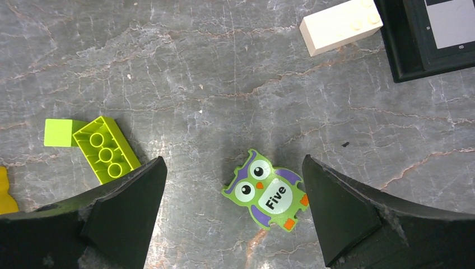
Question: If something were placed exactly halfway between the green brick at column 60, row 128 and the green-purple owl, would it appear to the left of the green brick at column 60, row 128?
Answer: no

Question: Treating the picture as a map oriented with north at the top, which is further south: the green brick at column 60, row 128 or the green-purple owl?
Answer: the green-purple owl

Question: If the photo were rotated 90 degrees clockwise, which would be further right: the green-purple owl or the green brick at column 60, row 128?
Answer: the green brick

